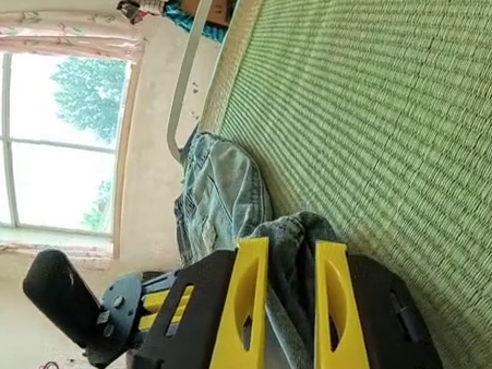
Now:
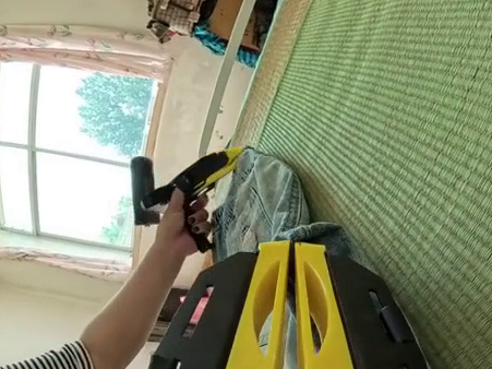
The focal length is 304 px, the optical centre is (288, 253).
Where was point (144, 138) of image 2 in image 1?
[120, 121]
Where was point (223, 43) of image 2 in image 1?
[192, 21]
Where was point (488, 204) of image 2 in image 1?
[440, 200]
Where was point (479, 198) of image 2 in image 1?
[430, 192]
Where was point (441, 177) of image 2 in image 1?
[390, 166]
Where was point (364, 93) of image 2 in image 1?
[316, 71]
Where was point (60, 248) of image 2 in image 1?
[40, 238]
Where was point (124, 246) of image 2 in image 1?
[105, 232]
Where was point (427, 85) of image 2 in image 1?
[378, 60]
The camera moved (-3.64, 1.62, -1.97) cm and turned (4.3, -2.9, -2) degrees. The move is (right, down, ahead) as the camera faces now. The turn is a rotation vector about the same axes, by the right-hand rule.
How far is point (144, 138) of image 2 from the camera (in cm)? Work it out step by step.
Match in image 1: (120, 121)
Lens distortion: too large to triangulate
Depth ~ 331.4 cm
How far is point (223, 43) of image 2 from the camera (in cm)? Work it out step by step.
Match in image 1: (192, 21)
Lens distortion: too large to triangulate
Depth ~ 215.8 cm
